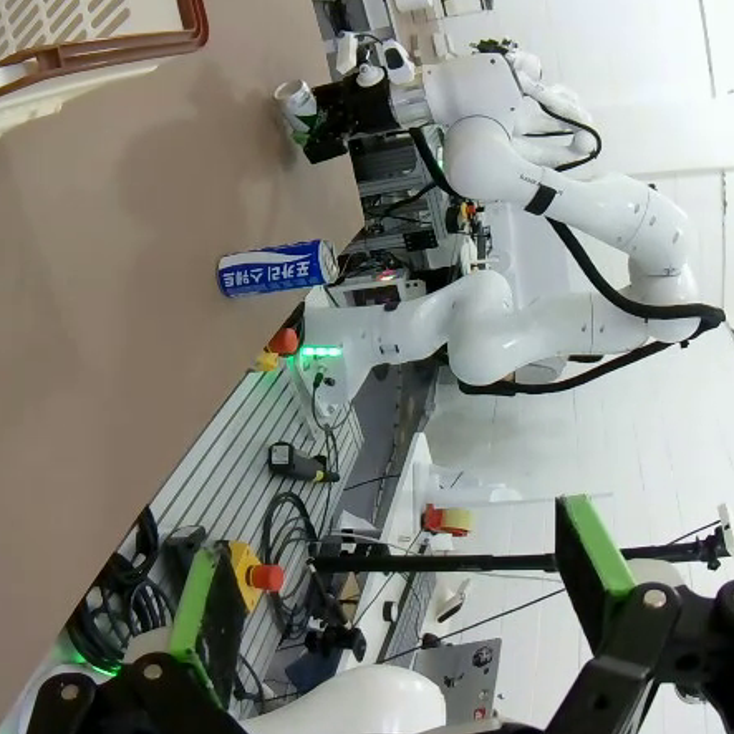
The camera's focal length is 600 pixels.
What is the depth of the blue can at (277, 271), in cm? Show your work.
Real span ≈ 5.0 cm
Edge pixels: (274, 248), (280, 290)
Apparent span = √((280 − 274)² + (290 − 248)²) = 42 px
Depth = focal length × real span ÷ apparent span = 600 × 5.0 ÷ 42 = 71.4 cm
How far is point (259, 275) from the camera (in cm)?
69.0
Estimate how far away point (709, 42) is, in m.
2.816
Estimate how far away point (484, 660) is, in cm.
119.8
